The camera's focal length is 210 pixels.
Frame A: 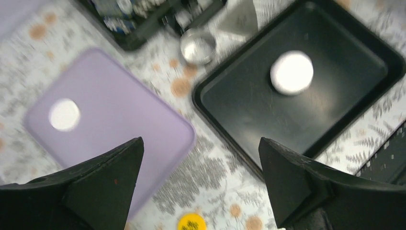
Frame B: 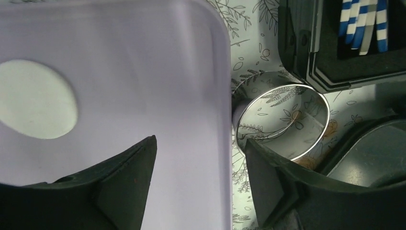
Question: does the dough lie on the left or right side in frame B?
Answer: left

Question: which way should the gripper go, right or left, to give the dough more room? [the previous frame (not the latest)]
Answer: left

